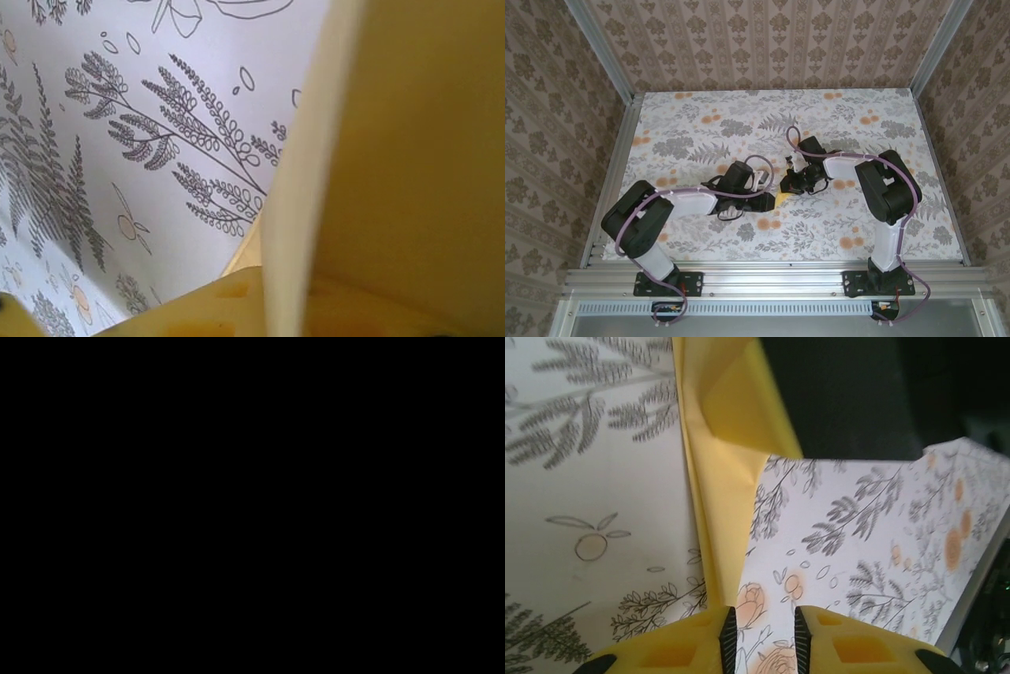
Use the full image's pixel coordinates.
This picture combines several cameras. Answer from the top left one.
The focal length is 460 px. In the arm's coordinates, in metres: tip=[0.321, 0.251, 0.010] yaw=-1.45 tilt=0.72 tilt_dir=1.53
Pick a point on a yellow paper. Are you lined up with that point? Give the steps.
Yellow paper: at (477, 64)
Going straight down, the gripper lands at: (278, 282)
Error right in the image: about 0.034 m
Error up in the image: about 0.051 m
Image right, in the arm's axes = (cos(yaw), sin(yaw)) = (cos(-1.45), sin(-1.45)) = (0.121, -0.993)
Image up, in the arm's axes = (-sin(yaw), cos(yaw)) = (0.993, 0.121)
Move = error right * image right + error up * image up = 0.034 * (0.121, -0.993) + 0.051 * (0.993, 0.121) = (0.055, -0.028) m
New position = tip + move = (0.321, 0.251) + (0.055, -0.028) = (0.376, 0.223) m
Length of the move = sqrt(0.055^2 + (-0.028)^2) = 0.062 m
Lined up (within 0.02 m)? 0.062 >= 0.02, so no
